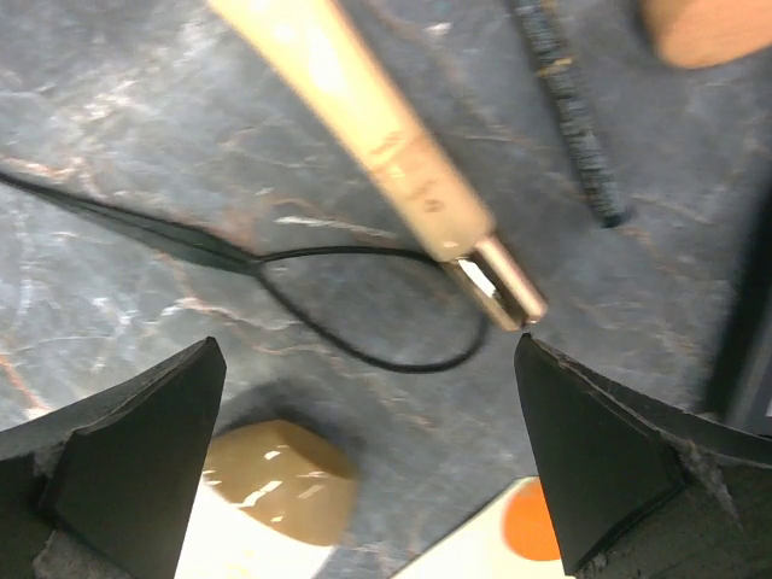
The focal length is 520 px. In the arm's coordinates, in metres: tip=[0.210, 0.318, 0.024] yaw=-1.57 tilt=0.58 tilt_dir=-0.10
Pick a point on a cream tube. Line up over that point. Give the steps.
Cream tube: pixel (299, 30)
Spot straight below the gripper: (365, 328)
Offset right in the picture ≈ -0.017 m
Offset up in the picture ≈ 0.083 m
Picture right, in the arm's axes = (cos(yaw), sin(yaw)) = (cos(-1.57), sin(-1.57)) = (0.001, -1.000)
Picture up, in the arm's axes = (-sin(yaw), cos(yaw)) = (1.000, 0.001)
Move = offset right × picture right + offset up × picture up = -0.017 × (0.001, -1.000) + 0.083 × (1.000, 0.001) = (0.083, 0.017) m
New position = tip + move = (0.210, 0.318) + (0.083, 0.017) = (0.293, 0.335) m
Distance to move = √(0.083² + 0.017²) = 0.085 m
Lined up already (within 0.02 m)? 0.085 ≥ 0.02, so no
